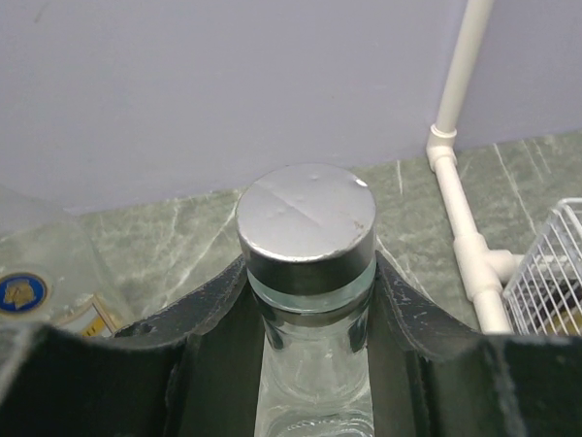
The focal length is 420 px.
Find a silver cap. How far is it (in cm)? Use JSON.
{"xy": [306, 211], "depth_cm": 9.7}
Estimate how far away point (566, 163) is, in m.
0.572
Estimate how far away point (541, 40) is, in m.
0.503
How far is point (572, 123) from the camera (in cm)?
62.3
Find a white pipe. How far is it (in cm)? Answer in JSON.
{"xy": [488, 266], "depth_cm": 40.5}
